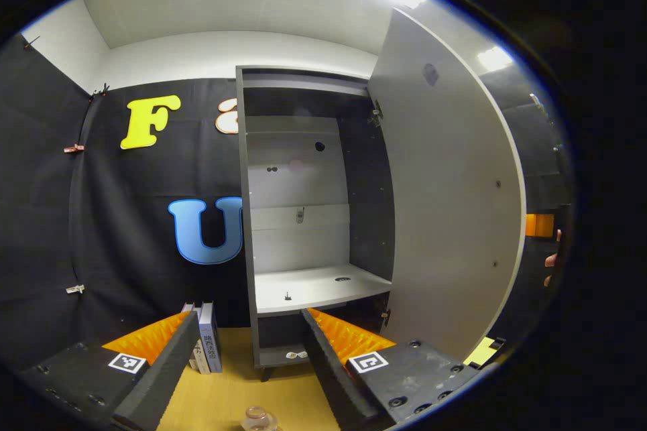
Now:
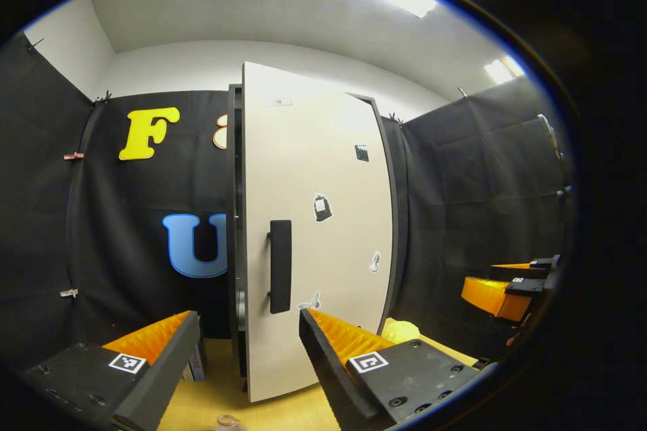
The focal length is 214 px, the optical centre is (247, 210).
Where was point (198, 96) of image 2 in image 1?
[198, 84]
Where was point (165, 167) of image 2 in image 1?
[168, 153]
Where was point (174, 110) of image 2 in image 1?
[175, 98]
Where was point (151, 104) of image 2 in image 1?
[151, 93]
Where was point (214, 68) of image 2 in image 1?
[213, 57]
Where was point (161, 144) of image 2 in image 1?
[163, 131]
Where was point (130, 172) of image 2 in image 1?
[132, 161]
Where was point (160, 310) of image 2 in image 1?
[170, 302]
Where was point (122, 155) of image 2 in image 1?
[124, 144]
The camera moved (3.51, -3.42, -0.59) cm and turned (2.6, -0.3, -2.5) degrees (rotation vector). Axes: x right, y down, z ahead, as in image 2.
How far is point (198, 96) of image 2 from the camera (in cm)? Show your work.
Match in image 1: (198, 84)
Lens distortion: too large to triangulate
Depth ~ 92.9 cm
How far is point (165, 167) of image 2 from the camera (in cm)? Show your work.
Match in image 1: (168, 153)
Lens distortion: too large to triangulate
Depth ~ 86.1 cm
